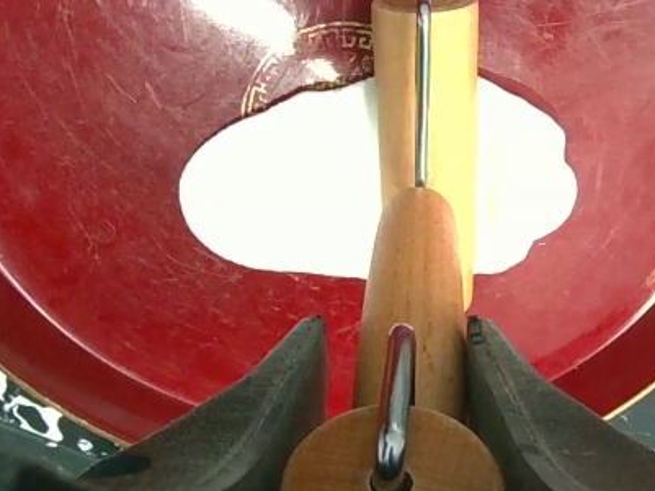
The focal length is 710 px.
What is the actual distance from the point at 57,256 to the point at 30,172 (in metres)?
0.034

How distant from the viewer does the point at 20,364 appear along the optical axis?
0.892ft

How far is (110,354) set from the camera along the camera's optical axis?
0.964 ft

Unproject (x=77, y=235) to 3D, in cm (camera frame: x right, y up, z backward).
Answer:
(-8.9, 0.4, -26.6)

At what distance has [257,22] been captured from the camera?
0.222m

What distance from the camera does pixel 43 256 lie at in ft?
0.889

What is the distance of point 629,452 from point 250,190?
18.9cm

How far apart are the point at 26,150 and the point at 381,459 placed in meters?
0.200

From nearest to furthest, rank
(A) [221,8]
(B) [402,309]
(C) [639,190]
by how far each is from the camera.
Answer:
(B) [402,309] → (A) [221,8] → (C) [639,190]

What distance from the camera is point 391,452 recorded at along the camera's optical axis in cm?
9.1

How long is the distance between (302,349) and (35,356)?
187 mm

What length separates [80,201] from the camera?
258 millimetres

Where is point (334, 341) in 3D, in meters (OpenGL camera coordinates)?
(0.003, -0.038, -0.283)

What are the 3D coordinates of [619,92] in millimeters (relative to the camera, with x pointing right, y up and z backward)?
(97, 51, -226)

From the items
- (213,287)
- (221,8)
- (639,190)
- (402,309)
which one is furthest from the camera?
(213,287)

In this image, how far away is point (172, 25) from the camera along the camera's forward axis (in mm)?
224

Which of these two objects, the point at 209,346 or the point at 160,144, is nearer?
the point at 160,144

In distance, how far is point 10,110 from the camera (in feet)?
0.792

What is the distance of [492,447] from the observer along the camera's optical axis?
9.8cm

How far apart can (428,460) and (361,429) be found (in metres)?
0.010

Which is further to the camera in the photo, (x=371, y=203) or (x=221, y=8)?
(x=371, y=203)

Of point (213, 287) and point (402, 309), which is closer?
point (402, 309)

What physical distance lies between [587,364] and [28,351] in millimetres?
218
